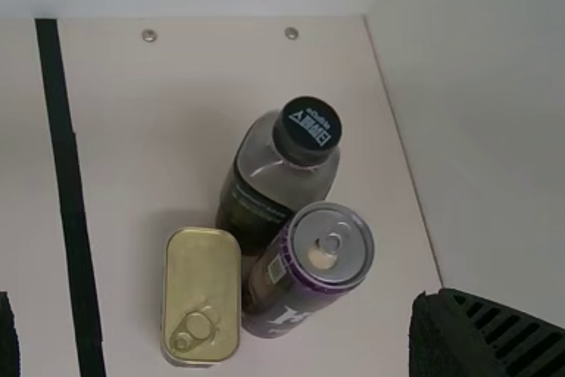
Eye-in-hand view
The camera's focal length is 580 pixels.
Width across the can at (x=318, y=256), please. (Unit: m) 0.050 m
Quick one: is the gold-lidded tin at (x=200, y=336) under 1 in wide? no
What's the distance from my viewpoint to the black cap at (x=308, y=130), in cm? 34.4 cm
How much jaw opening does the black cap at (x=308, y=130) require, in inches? 1.4 in
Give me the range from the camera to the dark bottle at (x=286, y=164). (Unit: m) 0.363 m
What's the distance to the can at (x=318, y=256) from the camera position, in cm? 34.0 cm
